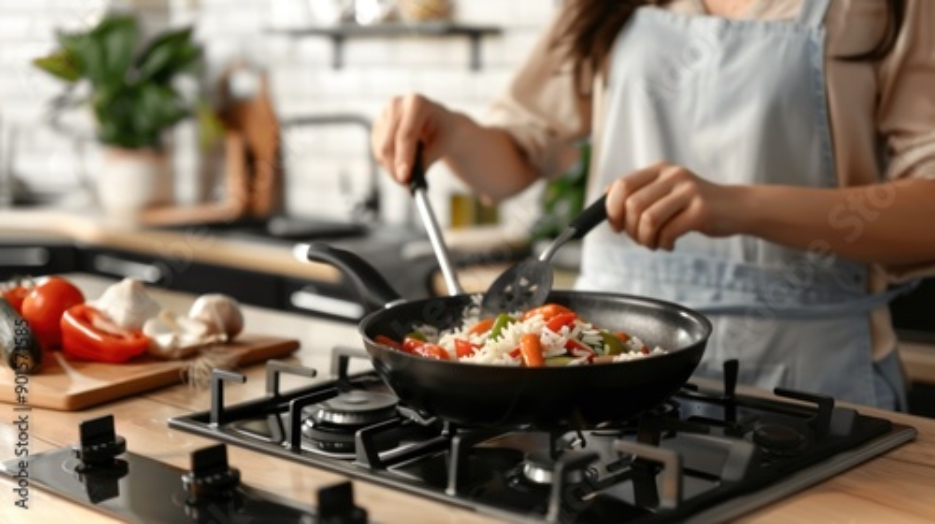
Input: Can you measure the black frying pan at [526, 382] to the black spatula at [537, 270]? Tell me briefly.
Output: Looks like 27 centimeters.
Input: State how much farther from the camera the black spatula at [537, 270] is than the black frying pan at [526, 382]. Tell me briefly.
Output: About 26 centimeters.
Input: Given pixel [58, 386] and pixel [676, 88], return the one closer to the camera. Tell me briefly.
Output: Should be pixel [58, 386].
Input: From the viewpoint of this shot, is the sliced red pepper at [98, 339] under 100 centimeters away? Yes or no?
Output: no
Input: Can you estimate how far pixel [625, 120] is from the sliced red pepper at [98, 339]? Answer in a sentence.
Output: That's roughly 63 centimeters.
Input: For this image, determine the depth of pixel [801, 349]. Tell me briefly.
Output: About 194 centimeters from the camera.
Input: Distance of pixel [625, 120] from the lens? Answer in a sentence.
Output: It's roughly 204 centimeters from the lens.
